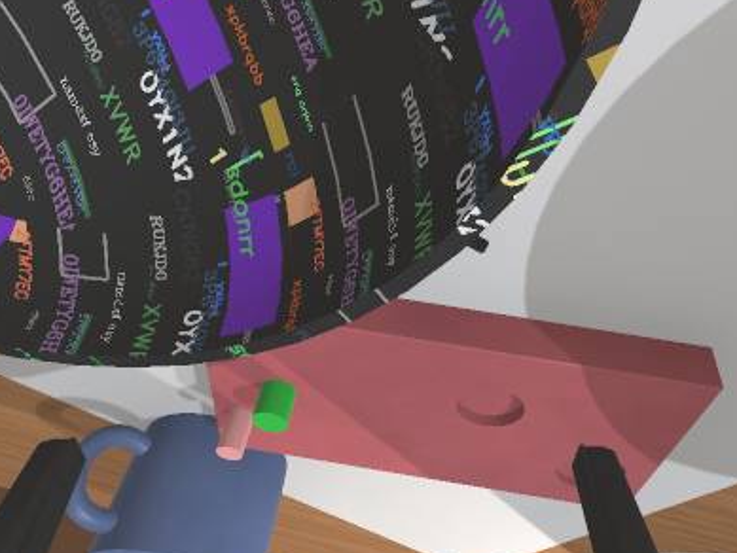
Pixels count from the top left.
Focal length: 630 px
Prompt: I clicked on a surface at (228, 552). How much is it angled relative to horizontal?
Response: 90°

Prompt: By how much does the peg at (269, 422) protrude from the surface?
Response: 15 mm

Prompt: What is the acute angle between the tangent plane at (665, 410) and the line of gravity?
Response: 90°

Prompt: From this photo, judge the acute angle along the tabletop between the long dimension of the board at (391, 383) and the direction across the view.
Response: 4°

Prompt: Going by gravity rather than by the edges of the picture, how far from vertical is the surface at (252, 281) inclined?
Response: 18°

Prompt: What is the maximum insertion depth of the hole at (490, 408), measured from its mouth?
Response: 5 mm

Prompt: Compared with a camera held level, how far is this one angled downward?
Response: 43°

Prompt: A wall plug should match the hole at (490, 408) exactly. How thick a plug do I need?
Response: 26 mm

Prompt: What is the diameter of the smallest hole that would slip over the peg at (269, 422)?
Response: 14 mm

